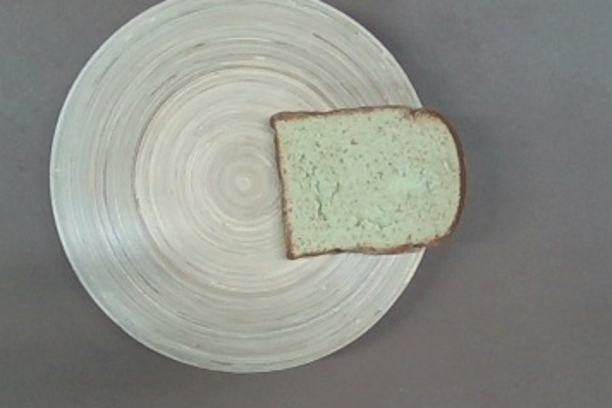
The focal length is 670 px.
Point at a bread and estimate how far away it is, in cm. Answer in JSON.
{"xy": [372, 178], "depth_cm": 50.0}
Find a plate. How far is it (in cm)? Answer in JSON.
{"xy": [162, 166], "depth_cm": 54.5}
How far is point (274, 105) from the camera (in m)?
0.536
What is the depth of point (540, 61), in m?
0.533
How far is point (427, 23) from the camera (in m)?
0.535
